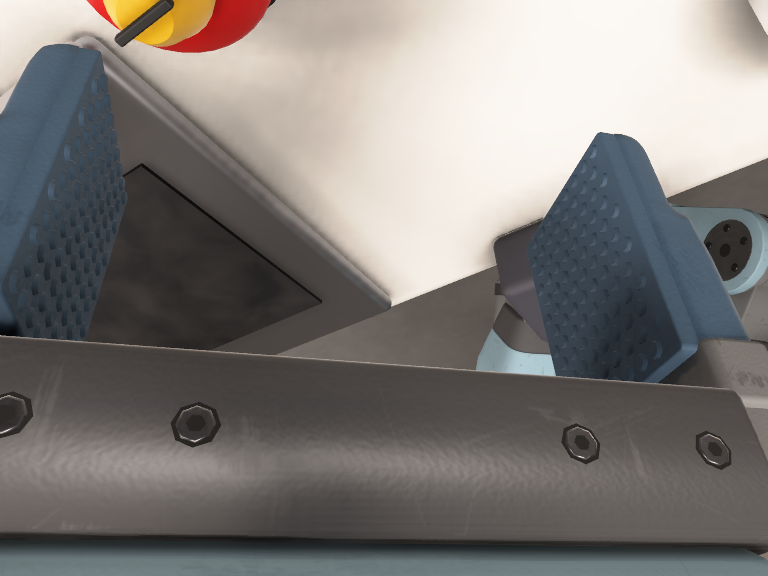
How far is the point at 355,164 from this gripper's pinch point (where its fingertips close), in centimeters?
27.2

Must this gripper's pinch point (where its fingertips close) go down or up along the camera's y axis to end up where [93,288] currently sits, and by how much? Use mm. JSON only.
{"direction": "down", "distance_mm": 26}

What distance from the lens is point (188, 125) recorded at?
0.353m

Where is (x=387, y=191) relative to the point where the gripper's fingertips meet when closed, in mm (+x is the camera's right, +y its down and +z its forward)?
(9, -41, 287)

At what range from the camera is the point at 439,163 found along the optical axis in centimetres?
39.7

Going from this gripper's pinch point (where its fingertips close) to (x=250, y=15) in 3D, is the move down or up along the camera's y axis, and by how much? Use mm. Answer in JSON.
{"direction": "up", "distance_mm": 93}

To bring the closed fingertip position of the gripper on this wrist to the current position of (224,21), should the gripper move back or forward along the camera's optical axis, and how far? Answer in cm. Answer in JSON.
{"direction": "forward", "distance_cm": 13.2}

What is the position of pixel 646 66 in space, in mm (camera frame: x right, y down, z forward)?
(150, -127, 344)

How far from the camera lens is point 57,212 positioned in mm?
90

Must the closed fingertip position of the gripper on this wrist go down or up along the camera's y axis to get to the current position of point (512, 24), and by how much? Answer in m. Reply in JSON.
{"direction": "up", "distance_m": 0.114}

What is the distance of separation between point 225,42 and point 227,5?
0.021 m

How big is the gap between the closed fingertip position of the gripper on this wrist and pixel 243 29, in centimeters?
17.4

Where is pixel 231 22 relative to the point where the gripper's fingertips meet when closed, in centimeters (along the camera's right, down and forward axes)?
(-6.0, -9.0, 13.4)

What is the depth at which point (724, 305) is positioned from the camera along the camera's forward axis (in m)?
0.099

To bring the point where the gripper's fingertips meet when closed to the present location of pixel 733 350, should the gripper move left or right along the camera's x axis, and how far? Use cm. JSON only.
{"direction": "right", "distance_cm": 6.0}

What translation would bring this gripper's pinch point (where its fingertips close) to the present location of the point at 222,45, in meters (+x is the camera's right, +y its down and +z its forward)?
(-0.067, -0.084, 0.145)

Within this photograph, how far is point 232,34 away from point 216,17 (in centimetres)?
1.2

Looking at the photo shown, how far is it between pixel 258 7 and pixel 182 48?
41 millimetres

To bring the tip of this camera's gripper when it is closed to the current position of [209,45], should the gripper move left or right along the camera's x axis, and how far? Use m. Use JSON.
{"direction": "left", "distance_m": 0.072}

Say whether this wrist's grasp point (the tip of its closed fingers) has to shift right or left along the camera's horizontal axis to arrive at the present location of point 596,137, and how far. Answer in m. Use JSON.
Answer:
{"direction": "right", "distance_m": 0.050}
